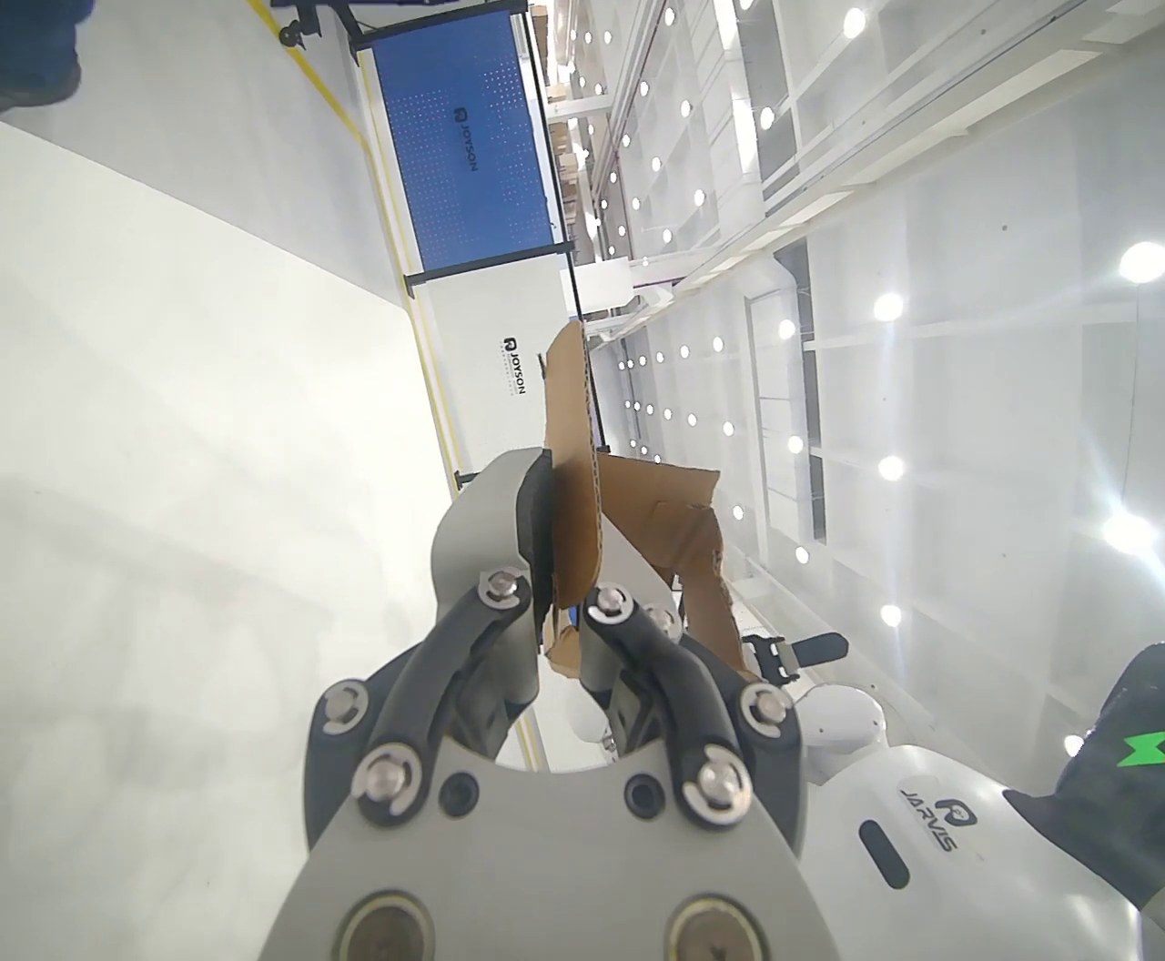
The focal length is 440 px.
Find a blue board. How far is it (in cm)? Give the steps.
Location: (450, 81)
Endpoints: (397, 154), (532, 125)
Size in pixels = √((532 − 397)² + (154 − 125)²) = 138 px
True size ≈ 93.1 cm
Depth = focal length × true size / size in pixels = 440 × 93.1 / 138 = 296.8 cm
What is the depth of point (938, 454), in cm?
383.5
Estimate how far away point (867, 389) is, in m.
4.356
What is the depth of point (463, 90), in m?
2.726
